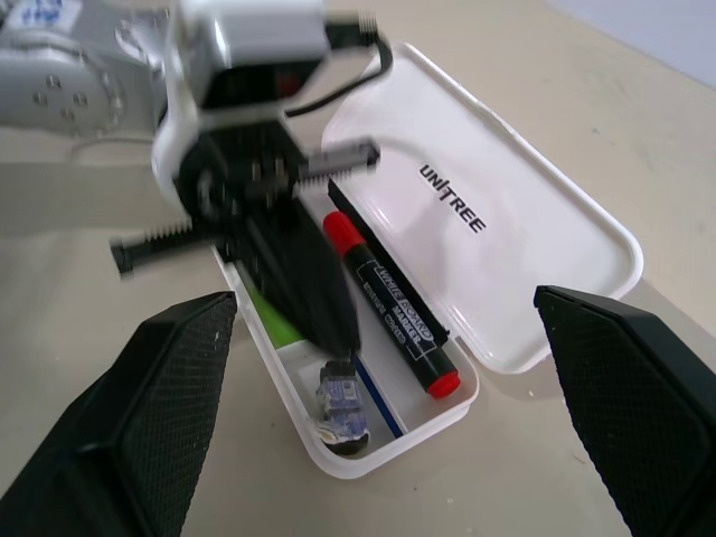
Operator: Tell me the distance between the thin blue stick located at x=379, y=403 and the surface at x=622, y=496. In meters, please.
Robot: 0.14 m
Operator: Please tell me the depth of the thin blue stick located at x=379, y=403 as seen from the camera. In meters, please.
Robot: 0.21 m
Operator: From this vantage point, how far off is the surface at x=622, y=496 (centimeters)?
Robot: 7 cm
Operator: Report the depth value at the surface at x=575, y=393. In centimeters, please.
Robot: 9 cm
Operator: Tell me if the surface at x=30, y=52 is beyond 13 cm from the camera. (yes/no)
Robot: yes
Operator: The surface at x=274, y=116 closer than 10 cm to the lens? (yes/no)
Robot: no
